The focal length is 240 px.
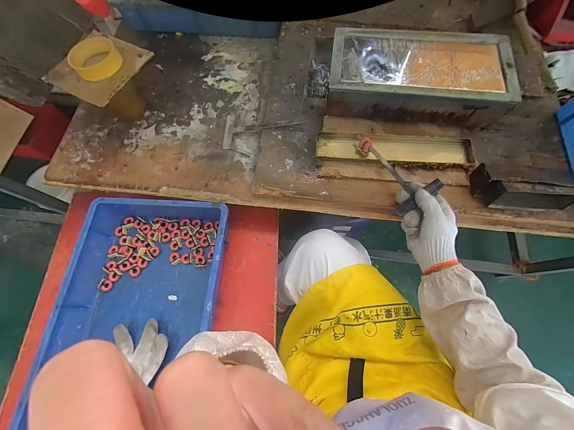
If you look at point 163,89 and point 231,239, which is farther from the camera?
point 163,89

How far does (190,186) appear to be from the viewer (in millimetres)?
510

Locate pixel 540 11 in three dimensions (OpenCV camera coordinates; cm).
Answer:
(60.5, -48.7, 58.1)

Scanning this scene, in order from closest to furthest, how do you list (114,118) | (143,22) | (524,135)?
(524,135) < (114,118) < (143,22)

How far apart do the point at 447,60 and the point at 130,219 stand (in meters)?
0.736

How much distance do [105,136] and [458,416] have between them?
30.45 inches

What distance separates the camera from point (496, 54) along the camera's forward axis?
0.457 meters

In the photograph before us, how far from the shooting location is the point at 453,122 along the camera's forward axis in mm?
481

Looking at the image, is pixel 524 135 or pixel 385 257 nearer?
pixel 524 135

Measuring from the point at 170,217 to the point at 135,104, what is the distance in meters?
0.274

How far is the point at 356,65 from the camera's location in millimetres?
466

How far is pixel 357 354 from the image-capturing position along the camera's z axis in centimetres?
40.3

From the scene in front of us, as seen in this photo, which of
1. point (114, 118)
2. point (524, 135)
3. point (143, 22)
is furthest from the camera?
point (143, 22)

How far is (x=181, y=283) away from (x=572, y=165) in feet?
2.602

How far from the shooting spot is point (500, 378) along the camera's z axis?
0.313m

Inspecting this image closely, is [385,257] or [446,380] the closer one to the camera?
[446,380]

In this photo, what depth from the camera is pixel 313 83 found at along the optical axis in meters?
0.470

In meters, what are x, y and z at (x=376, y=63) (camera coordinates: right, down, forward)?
(0.171, -0.292, 0.467)

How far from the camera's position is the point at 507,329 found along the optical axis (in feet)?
1.128

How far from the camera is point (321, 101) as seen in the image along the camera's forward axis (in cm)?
45.7

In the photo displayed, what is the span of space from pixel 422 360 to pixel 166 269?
509 millimetres

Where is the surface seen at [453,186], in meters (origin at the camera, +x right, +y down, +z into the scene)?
(0.317, -0.054, 0.462)

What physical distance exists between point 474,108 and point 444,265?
296 mm
